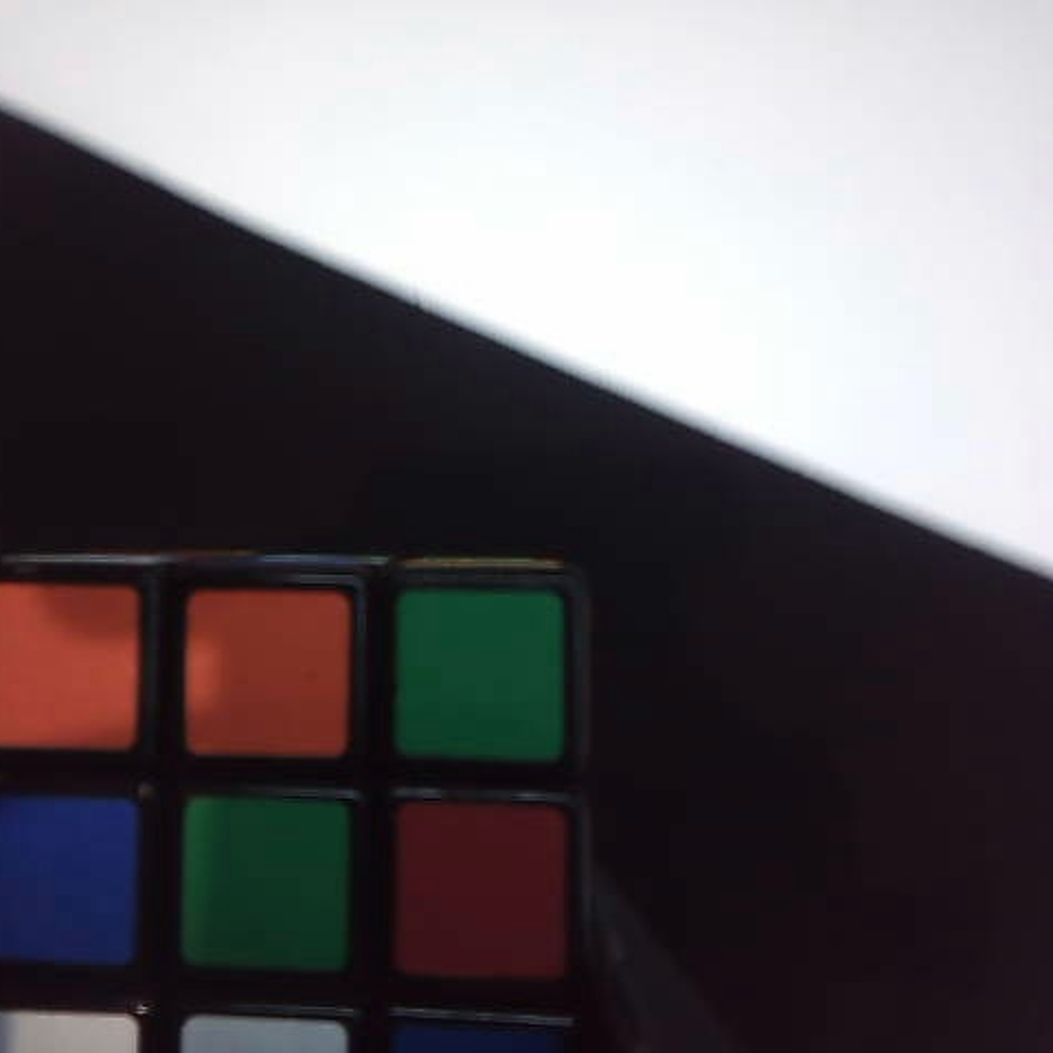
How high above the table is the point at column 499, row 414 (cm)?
0.0 cm
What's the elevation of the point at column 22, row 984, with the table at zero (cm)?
13.3 cm
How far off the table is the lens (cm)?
22.6 cm
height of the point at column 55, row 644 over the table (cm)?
13.8 cm
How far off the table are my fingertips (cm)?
12.6 cm
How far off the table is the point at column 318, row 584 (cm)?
13.8 cm
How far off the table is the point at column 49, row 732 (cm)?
13.7 cm
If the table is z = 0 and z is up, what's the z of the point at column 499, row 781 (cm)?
13.4 cm
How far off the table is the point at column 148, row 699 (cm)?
13.7 cm
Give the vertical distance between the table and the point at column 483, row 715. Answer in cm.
13.5 cm
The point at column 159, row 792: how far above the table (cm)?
13.6 cm
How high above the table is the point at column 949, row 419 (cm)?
0.0 cm
